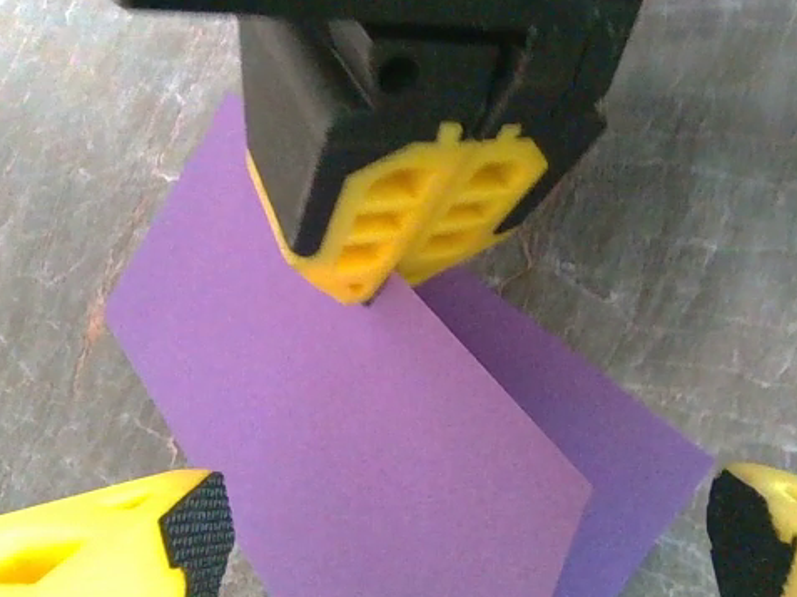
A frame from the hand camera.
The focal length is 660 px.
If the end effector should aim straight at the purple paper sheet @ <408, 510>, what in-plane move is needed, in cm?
1.0 centimetres left, then 3.7 centimetres down
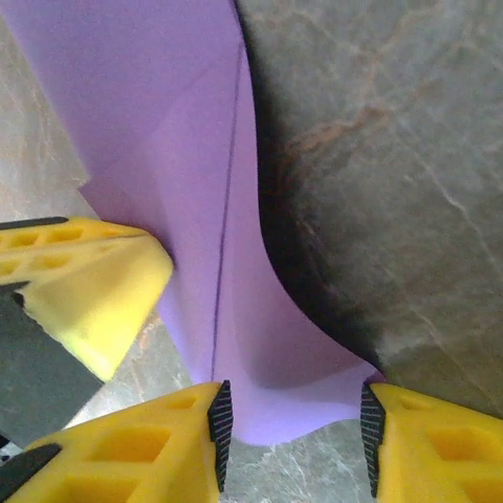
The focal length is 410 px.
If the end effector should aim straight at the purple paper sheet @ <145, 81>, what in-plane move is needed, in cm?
3.9 centimetres left, then 6.5 centimetres up
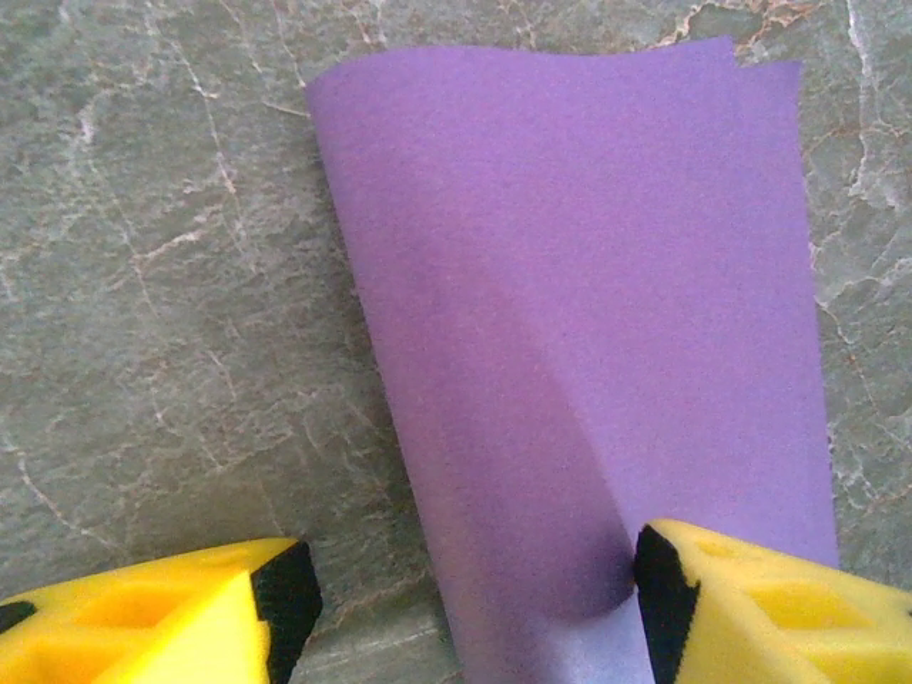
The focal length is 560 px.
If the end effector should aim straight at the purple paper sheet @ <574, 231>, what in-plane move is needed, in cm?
2.0 centimetres right, then 4.7 centimetres up
